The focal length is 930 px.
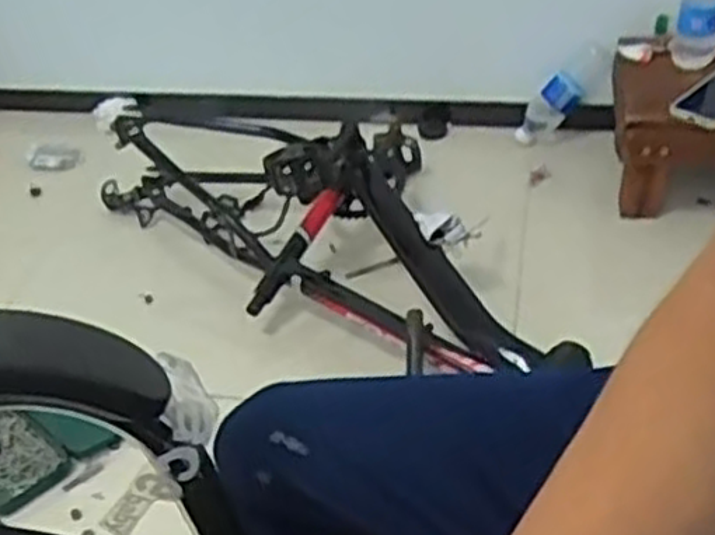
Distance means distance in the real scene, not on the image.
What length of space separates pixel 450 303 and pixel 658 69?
59.1 centimetres

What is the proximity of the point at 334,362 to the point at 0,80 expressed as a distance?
916 mm

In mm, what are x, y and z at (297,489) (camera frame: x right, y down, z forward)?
(-36, 133, 544)

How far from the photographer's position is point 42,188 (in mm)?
1716

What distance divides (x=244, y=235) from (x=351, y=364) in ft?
0.974

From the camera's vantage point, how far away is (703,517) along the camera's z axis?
0.347m

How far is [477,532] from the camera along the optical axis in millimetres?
528

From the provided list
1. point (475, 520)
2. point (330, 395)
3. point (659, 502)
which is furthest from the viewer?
point (330, 395)

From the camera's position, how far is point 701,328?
37.0cm

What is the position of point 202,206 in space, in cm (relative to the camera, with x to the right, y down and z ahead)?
(-26.4, -10.0, 159.9)

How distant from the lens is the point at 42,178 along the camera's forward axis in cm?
173.6

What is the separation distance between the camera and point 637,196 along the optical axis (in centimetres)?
157.0

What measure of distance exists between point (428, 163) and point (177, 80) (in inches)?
21.98

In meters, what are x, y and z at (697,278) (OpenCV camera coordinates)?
(0.134, 0.006, 0.383)

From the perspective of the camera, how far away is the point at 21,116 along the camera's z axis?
75.18 inches

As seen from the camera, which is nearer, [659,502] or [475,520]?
[659,502]

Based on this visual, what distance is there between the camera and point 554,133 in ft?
5.946

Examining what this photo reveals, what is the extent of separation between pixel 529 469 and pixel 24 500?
79.9 centimetres

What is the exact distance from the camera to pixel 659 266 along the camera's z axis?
1.749 m

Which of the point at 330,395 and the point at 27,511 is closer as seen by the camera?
the point at 330,395

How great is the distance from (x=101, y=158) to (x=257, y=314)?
0.567m

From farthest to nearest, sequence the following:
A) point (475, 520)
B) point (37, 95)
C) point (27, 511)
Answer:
point (37, 95) > point (27, 511) > point (475, 520)

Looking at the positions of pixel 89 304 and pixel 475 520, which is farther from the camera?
pixel 89 304
